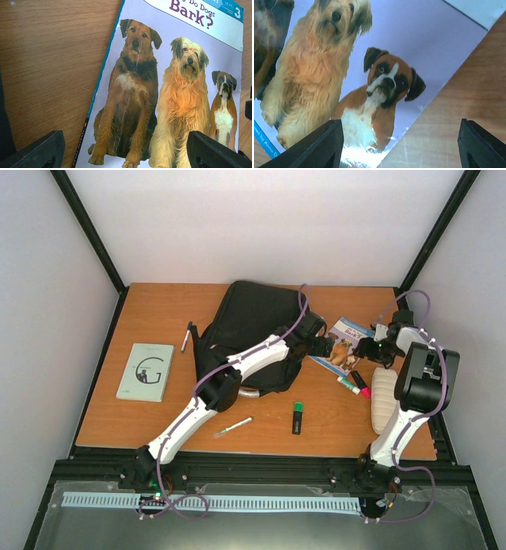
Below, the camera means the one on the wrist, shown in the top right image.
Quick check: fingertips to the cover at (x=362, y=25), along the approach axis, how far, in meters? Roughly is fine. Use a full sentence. In the pointing direction, the distance still to close between the jaws and the cover at (x=362, y=25) is 0.04 meters.
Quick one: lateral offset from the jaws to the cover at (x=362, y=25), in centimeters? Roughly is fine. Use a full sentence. The lateral offset of the cover at (x=362, y=25) from the gripper fingertips is 2 centimeters left.
